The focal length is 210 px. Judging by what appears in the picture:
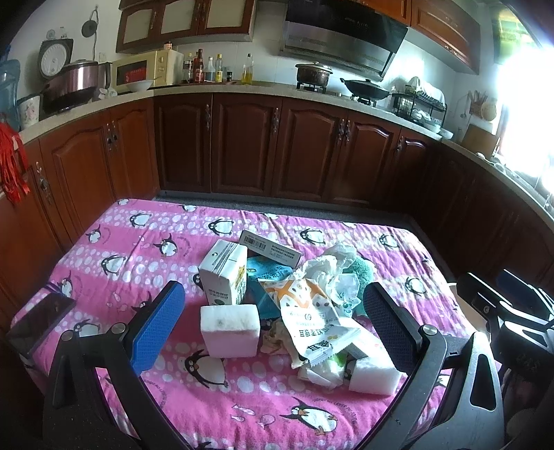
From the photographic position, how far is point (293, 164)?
50.69 inches

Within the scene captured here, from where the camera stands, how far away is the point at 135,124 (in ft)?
2.815

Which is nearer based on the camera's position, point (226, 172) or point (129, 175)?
point (129, 175)

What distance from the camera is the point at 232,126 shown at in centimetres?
112.3

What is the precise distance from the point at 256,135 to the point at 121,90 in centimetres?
101.1

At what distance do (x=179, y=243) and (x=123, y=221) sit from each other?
163 mm

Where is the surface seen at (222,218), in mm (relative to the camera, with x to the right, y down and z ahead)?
(-111, -18, 446)

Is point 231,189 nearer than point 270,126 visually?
No

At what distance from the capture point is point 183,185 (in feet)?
4.352

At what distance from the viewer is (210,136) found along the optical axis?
1.146 m

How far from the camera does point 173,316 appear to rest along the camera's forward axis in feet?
0.308

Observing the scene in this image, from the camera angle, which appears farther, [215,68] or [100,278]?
[215,68]

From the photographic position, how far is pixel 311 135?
117.3 centimetres

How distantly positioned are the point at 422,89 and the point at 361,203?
1.172 metres

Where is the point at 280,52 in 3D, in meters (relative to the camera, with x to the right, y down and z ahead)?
(0.048, -1.342, 1.233)

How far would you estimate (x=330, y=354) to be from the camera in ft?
0.574

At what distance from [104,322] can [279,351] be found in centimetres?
25.4

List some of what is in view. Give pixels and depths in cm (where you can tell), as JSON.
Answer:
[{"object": "milk carton", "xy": [223, 273], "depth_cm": 18.9}, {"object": "pink penguin cloth", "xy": [139, 242], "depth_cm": 35.1}, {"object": "dark phone", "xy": [38, 320]}, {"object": "snack wrapper", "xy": [309, 318], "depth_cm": 22.2}, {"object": "flat box", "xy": [270, 248], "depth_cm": 33.5}]
